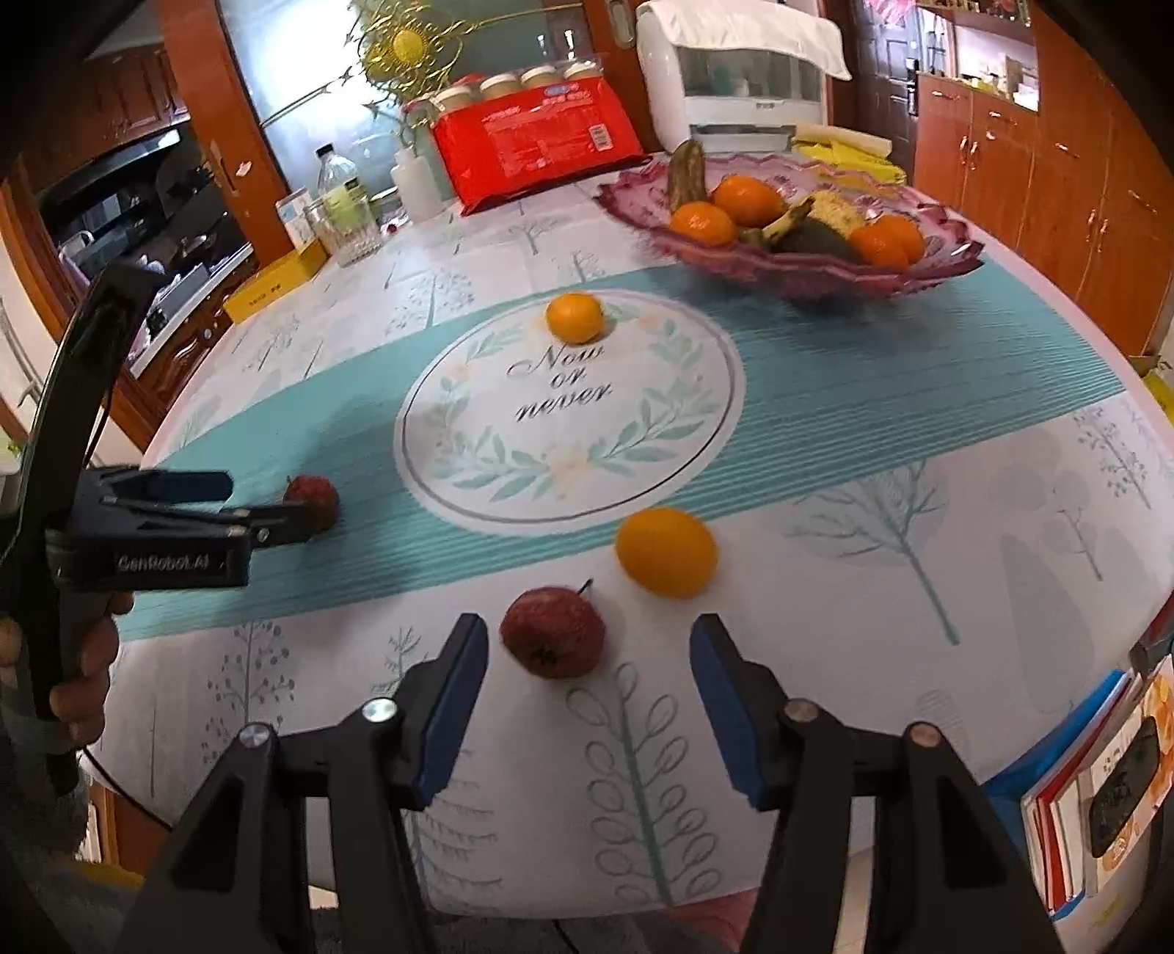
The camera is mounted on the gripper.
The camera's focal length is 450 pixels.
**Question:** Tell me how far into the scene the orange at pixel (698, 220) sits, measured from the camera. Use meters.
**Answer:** The camera is 0.214m from the orange at pixel (698, 220).

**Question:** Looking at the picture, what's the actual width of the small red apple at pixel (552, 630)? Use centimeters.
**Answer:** Maybe 3.3cm.

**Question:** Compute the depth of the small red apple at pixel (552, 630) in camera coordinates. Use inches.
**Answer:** Its depth is about 5.3in.

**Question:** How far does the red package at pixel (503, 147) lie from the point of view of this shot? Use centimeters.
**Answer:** Approximately 45.3cm.

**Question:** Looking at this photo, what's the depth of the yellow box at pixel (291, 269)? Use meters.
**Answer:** Its depth is about 0.521m.

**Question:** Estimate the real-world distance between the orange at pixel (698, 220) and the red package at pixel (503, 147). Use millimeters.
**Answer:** About 436mm, straight-line.

